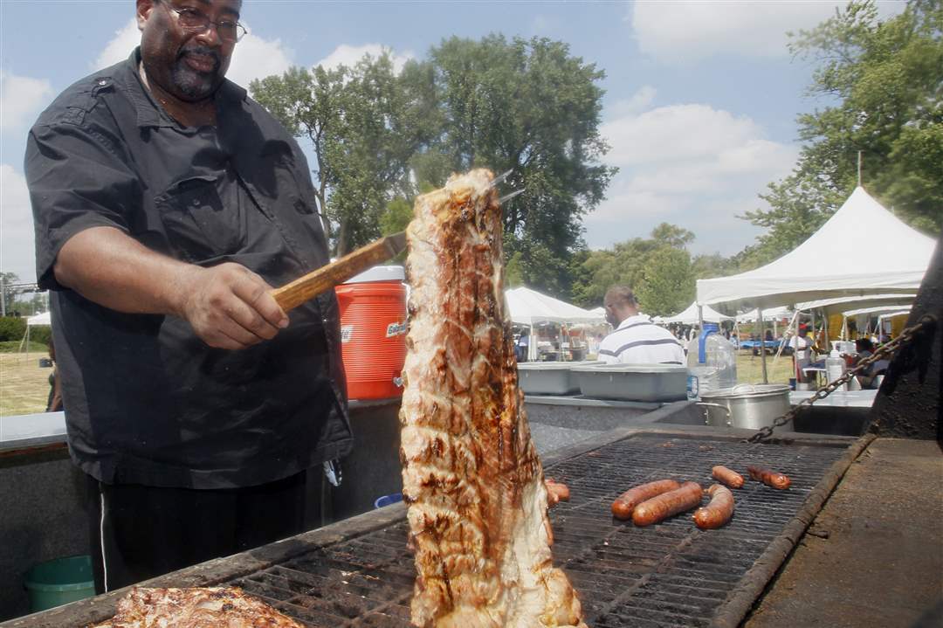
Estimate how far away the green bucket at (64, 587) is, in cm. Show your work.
Opposite edges: (26, 589), (93, 573)
True span ≈ 33.7 cm
Apparent span = √((93 - 26)² + (589 - 573)²) = 69 px
Focal length ≈ 670 px
Distance from the camera = focal length × true span / apparent span = 670 × 33.7 / 69 = 327.2 cm
